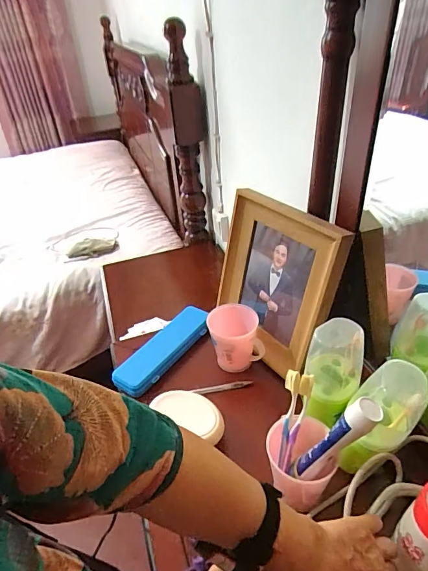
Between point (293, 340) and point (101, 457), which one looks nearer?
point (101, 457)

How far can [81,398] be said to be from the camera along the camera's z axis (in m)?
0.309

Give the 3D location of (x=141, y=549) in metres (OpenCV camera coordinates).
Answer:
(-0.193, 0.705, 1.042)

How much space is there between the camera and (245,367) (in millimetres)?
758

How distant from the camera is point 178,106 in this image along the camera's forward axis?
49.10 inches

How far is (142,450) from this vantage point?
12.54 inches

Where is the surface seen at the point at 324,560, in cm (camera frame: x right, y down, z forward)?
(11.0, 27.5, 39.0)

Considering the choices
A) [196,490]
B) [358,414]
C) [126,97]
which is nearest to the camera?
[196,490]

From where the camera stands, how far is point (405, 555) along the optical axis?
17.36 inches

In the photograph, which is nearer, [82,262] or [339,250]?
[339,250]

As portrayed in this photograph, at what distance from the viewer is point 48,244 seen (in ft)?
5.062

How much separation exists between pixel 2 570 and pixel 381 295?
61.4cm

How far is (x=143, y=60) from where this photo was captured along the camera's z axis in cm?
151.8

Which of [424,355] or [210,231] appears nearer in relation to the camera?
[424,355]

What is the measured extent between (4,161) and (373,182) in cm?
217.7

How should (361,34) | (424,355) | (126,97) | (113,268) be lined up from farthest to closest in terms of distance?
1. (126,97)
2. (113,268)
3. (424,355)
4. (361,34)

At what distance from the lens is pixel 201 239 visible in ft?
4.680

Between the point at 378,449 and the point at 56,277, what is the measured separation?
118.2 cm

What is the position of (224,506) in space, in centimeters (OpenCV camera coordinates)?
(1.0, 20.1, 35.5)

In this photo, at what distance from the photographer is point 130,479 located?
31.3 cm

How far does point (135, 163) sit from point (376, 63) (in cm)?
177.2

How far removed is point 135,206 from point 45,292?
58.9 cm

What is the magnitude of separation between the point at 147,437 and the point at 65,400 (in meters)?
0.073
